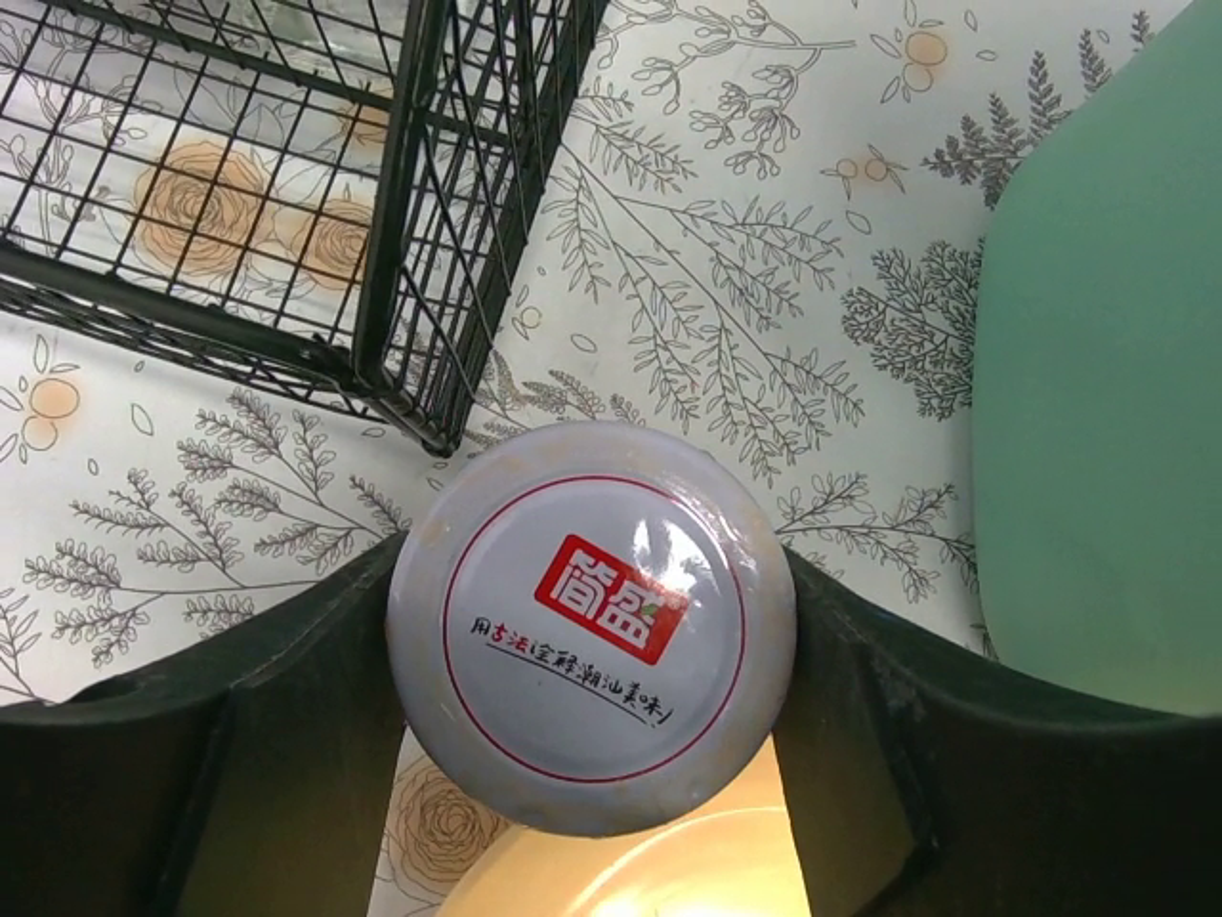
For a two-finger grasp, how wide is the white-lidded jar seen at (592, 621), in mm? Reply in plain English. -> To fit around the white-lidded jar seen at (592, 621), the fingers should spread 60 millimeters.
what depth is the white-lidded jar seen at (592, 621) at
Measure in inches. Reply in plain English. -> The range from the camera to the white-lidded jar seen at (592, 621) is 4.2 inches.
